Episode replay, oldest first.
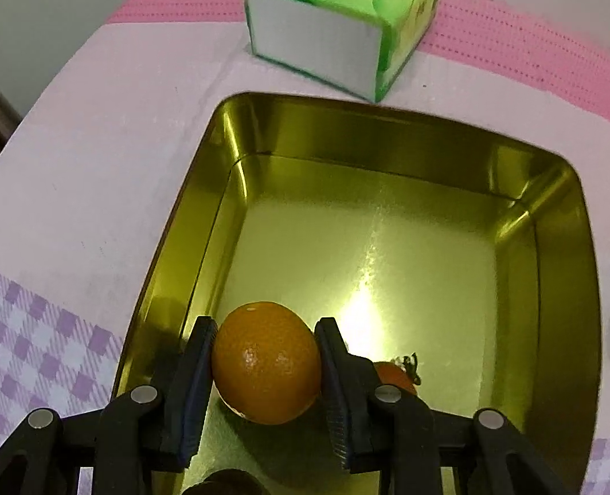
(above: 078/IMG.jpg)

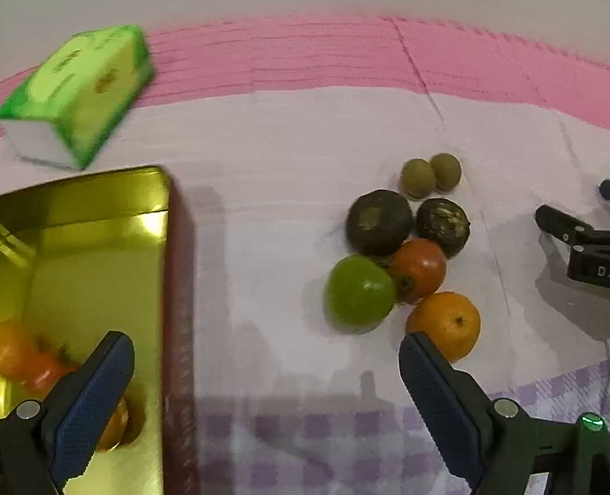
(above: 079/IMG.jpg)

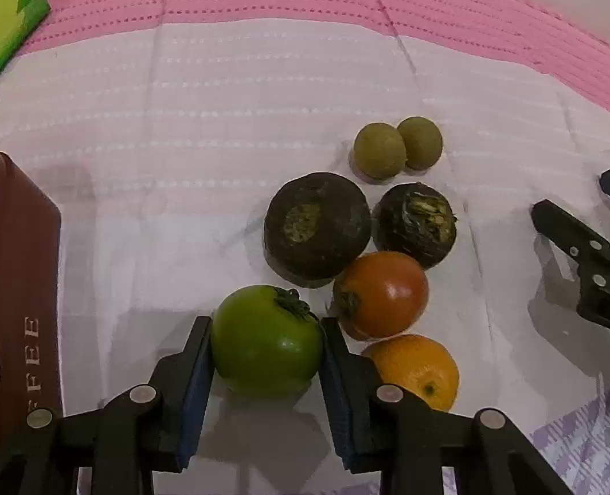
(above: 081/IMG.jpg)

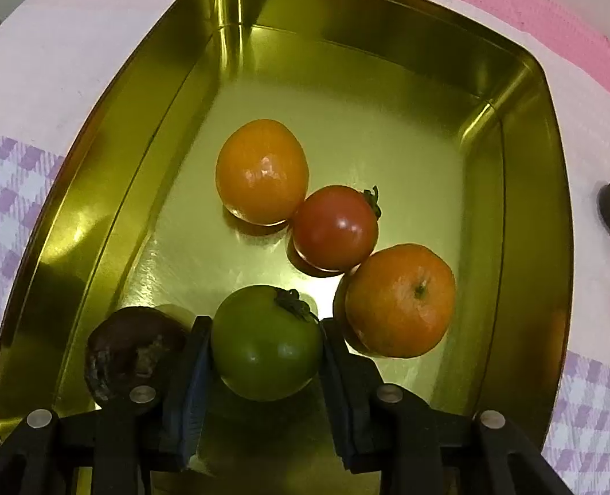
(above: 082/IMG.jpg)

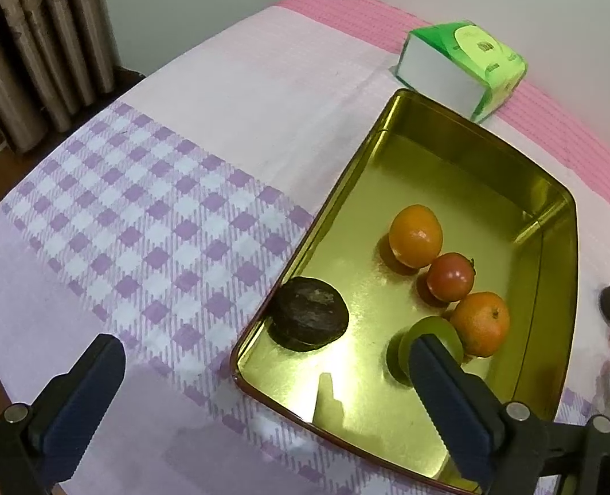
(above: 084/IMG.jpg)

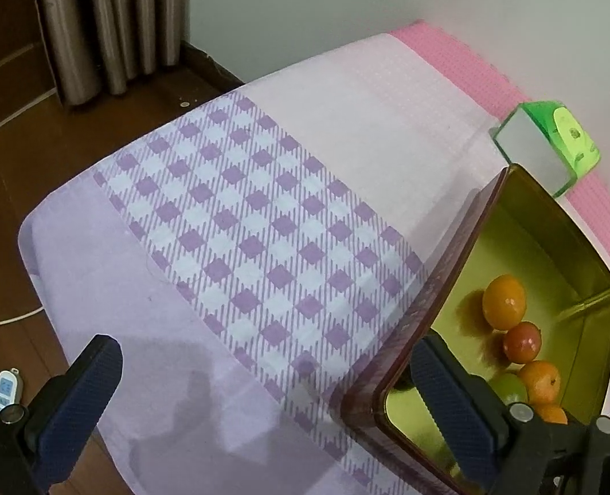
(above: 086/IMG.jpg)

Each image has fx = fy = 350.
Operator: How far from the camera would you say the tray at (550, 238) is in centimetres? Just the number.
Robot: 27.2
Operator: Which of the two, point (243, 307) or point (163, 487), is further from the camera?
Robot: point (243, 307)
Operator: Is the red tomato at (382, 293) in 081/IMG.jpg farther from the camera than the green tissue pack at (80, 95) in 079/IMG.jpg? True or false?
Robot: false
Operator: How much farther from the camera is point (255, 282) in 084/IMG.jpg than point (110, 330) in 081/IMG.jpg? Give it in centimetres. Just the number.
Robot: 8.8
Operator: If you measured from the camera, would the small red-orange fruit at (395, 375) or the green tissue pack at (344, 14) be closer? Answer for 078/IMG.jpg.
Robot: small red-orange fruit
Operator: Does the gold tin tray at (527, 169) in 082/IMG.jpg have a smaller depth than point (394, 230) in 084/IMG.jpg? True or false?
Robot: true
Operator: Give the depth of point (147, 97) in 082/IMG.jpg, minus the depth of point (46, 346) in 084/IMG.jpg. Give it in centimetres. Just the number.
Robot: -4.0
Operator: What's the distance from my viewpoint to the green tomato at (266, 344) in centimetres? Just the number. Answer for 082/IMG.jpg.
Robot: 9.7
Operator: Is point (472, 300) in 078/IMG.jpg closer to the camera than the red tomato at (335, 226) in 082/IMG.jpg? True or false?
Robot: false
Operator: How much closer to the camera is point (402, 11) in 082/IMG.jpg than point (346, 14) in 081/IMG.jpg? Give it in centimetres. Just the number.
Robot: 6.2
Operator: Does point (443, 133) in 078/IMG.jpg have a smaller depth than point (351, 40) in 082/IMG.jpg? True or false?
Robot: true
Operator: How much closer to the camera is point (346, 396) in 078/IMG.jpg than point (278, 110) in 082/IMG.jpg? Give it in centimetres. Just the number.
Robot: 8.0
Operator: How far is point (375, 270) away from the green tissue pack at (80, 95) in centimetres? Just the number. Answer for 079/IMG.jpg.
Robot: 24.5
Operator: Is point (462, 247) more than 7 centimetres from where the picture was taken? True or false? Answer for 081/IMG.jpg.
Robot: true
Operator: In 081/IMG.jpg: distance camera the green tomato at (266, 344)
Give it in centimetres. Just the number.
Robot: 9.8
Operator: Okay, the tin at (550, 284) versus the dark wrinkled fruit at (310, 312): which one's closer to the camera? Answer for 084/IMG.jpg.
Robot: dark wrinkled fruit
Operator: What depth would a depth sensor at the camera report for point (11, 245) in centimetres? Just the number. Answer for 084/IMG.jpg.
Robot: 18.9
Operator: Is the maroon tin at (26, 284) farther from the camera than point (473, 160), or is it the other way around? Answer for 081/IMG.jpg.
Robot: point (473, 160)
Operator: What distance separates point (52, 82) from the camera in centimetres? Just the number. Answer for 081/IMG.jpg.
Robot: 15.4
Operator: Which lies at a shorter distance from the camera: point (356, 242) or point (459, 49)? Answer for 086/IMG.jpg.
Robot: point (356, 242)
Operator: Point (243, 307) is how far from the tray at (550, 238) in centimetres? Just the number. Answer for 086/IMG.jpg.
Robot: 27.8
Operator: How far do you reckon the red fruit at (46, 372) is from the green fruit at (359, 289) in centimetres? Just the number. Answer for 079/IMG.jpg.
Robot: 17.4
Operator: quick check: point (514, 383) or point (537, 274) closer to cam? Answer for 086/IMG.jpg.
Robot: point (514, 383)
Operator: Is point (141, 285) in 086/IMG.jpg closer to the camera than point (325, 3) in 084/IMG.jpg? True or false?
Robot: true
